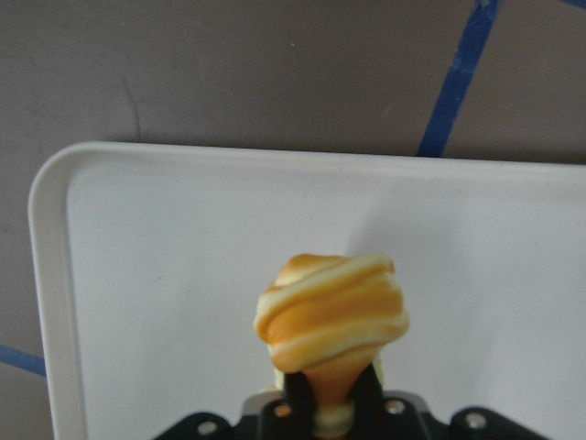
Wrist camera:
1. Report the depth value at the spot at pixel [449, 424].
11.2 centimeters
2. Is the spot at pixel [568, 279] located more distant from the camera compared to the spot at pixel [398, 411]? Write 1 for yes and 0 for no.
1
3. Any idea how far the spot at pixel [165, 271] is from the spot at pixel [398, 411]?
12.8 centimeters
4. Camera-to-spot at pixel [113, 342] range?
21.2 centimeters
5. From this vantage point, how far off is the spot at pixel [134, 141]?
19.1 centimeters
